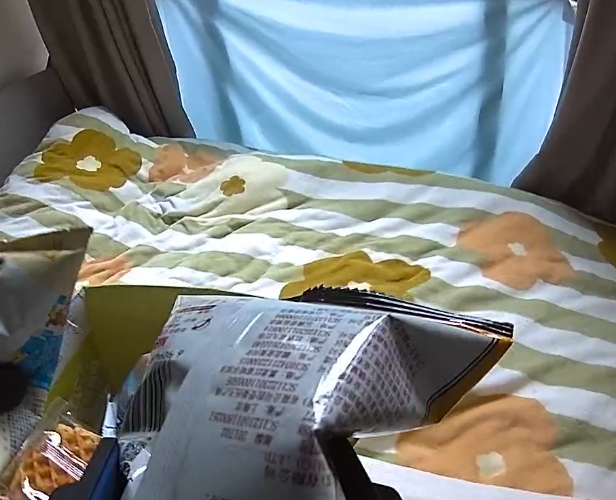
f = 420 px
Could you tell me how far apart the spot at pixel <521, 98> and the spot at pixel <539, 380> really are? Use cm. 94.7
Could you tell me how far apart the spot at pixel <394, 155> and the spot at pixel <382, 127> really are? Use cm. 10.4
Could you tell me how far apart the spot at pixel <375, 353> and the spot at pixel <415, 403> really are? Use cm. 2.2
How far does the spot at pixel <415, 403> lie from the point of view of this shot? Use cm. 9.9
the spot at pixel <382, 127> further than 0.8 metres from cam yes
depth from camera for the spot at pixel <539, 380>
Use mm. 593
